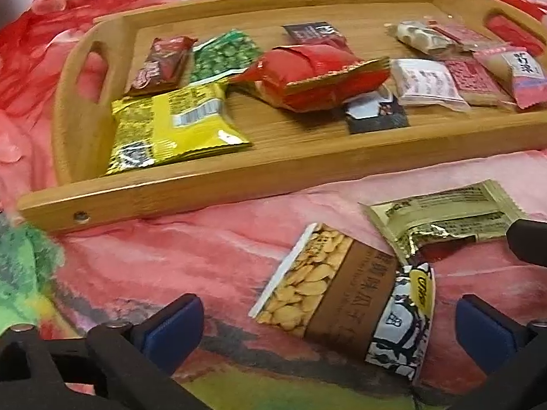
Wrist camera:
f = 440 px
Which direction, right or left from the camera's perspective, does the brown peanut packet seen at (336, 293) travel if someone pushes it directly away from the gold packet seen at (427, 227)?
Left.
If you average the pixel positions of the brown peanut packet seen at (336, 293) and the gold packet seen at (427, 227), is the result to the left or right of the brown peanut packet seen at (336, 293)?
Right.
